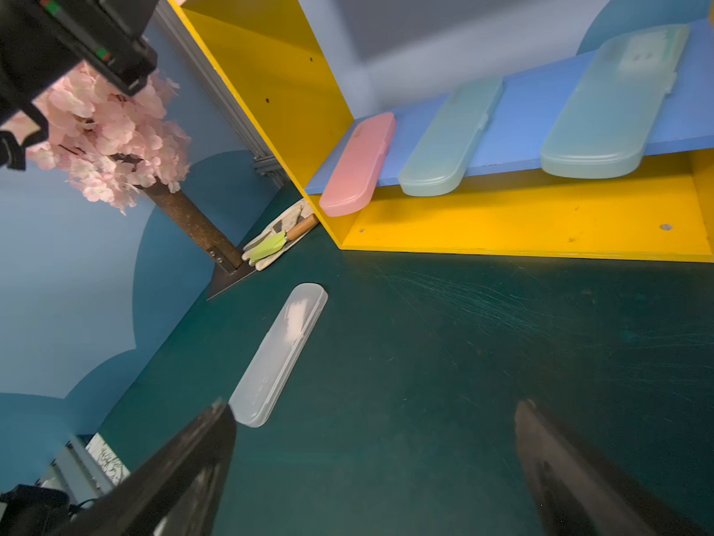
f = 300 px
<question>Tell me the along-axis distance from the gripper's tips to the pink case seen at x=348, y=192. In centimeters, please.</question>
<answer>32.8 cm</answer>
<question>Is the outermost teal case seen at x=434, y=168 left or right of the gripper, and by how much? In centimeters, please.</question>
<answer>Right 7.0 cm</answer>
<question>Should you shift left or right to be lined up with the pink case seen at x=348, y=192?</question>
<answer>Left</answer>
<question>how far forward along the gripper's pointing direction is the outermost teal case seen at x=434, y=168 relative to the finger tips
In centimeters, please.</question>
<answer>29.0 cm</answer>
